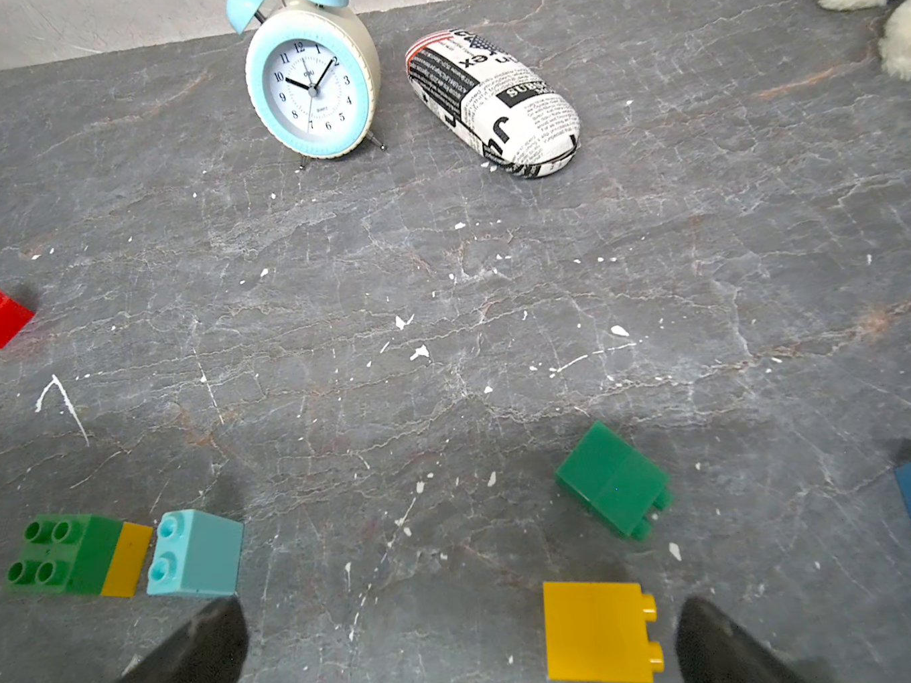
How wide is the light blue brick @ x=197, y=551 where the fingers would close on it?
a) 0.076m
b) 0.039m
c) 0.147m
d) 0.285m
b)

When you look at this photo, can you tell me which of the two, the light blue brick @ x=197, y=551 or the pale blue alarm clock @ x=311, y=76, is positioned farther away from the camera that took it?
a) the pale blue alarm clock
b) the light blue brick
a)

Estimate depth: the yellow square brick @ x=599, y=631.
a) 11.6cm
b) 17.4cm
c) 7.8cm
b)

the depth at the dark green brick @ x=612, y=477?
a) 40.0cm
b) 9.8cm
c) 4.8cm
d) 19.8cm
d)

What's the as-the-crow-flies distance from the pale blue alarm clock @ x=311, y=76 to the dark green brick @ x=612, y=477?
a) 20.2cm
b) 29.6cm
b)

